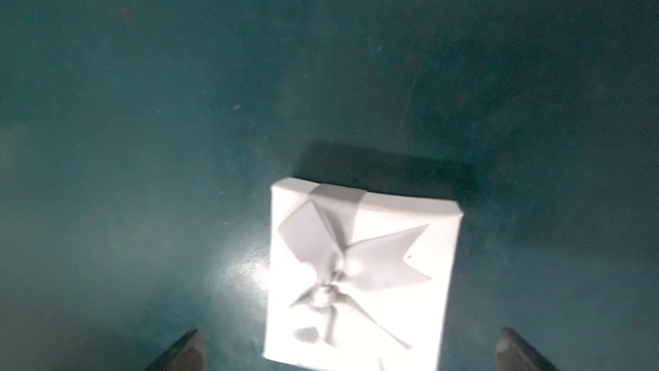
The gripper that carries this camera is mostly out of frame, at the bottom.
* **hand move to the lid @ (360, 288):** 0.005 m to the right / 0.002 m up / 0.023 m forward
